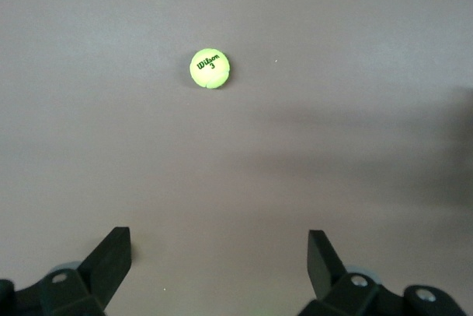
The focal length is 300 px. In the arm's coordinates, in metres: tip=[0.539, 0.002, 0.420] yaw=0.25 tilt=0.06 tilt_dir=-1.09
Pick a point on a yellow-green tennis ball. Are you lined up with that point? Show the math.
Yellow-green tennis ball: at (209, 67)
Spot straight below the gripper: (230, 132)
Error right in the image ≈ -0.031 m
Error up in the image ≈ 0.120 m
Image right, in the arm's axes = (cos(yaw), sin(yaw)) = (cos(0.25), sin(0.25)) = (0.969, 0.247)
Image up, in the arm's axes = (-sin(yaw), cos(yaw)) = (-0.247, 0.969)
Move = error right * image right + error up * image up = -0.031 * (0.969, 0.247) + 0.120 * (-0.247, 0.969) = (-0.060, 0.109) m
New position = tip + move = (0.539, 0.002) + (-0.060, 0.109) = (0.479, 0.111) m
Length of the move = sqrt((-0.060)^2 + 0.109^2) = 0.124 m
Lined up (within 0.02 m)? 0.124 >= 0.02, so no
